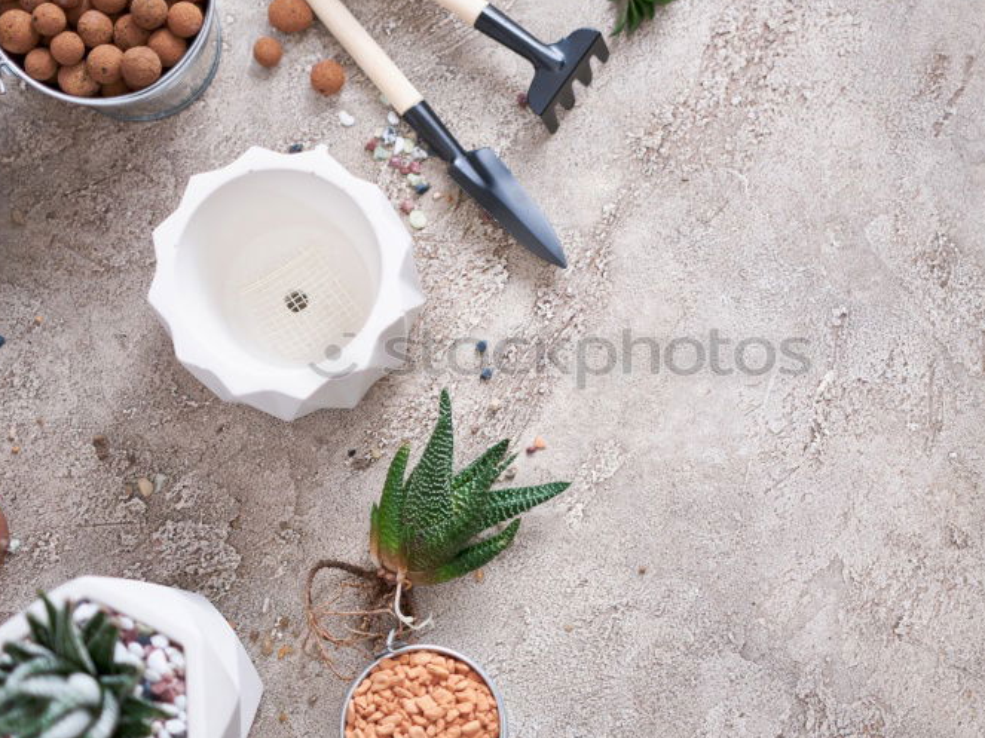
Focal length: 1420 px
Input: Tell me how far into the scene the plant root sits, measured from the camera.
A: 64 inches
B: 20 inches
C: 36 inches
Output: B
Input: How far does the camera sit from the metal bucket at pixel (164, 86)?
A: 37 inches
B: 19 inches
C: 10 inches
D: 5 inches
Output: B
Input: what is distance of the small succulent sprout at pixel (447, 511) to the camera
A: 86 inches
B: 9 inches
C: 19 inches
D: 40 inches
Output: C
